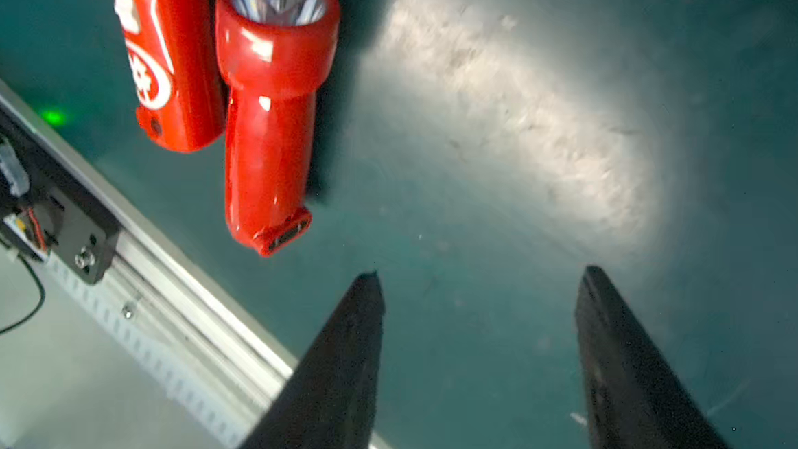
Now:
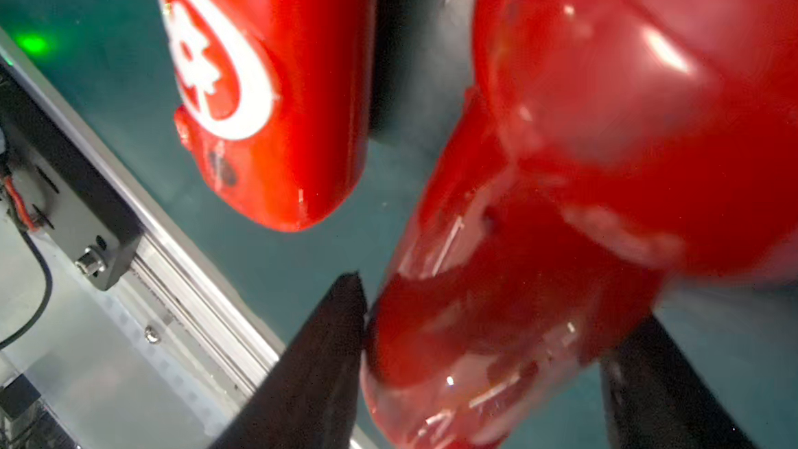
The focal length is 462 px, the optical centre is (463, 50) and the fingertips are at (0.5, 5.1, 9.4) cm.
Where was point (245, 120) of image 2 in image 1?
[161, 99]
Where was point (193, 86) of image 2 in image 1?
[142, 89]
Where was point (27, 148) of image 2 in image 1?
[45, 185]
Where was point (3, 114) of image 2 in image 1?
[31, 165]
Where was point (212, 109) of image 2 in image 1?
[149, 96]
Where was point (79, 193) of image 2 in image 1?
[79, 205]
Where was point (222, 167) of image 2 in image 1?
[154, 125]
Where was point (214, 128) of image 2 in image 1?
[149, 105]
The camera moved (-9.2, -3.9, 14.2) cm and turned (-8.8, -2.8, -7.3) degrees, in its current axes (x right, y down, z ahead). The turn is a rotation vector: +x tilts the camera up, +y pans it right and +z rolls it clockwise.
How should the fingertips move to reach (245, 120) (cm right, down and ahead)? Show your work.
Same point in image 1: (161, 99)
Lens distortion: small
Corrected for the turn = (161, 99) rotated by (8.8, 2.8, 7.3) degrees = (193, -9)
Parallax in y = -9 - 120 = -129 px
Pixels from centre = -9 - 50 = -59 px
Depth = (focal length · move down - pixels from centre · move ahead) / parallax = (462 · (-3.9) - (-59) · 14.2) / (-129) = (-1801.8 - (-837.8)) / (-129) = -964 / (-129) = 7.5 cm
Right of the camera = (x - centre x) · depth / focal length = (245 - 463) · 7.5 / 462 = -3.5 cm
Down from the camera = (y - centre y) · depth / focal length = (120 - 50) · 7.5 / 462 = 1.1 cm
Offset = (right, down, depth) - fingertips = (-3.5, 1.1, 7.5) - (0.5, 5.1, 9.4) = (-4.0, -4.0, -1.9) cm
If I closed now, would that point be between the fingertips? no
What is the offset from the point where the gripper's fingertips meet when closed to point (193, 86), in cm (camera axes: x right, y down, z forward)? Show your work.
Same point in image 1: (142, 89)
Lens distortion: small
Corrected for the turn = (142, 89) rotated by (8.8, 2.8, 7.3) degrees = (175, -21)
Parallax in y = -21 - 86 = -107 px
Pixels from centre = -21 - 50 = -71 px
Depth = (focal length · move down - pixels from centre · move ahead) / parallax = (462 · (-3.9) - (-71) · 14.2) / (-107) = (-1801.8 - (-1008.2)) / (-107) = -793.6 / (-107) = 7.4 cm
Right of the camera = (x - centre x) · depth / focal length = (193 - 463) · 7.4 / 462 = -4.3 cm
Down from the camera = (y - centre y) · depth / focal length = (86 - 50) · 7.4 / 462 = 0.6 cm
Offset = (right, down, depth) - fingertips = (-4.3, 0.6, 7.4) - (0.5, 5.1, 9.4) = (-4.8, -4.5, -2.0) cm
If I closed now, would that point be between the fingertips? no
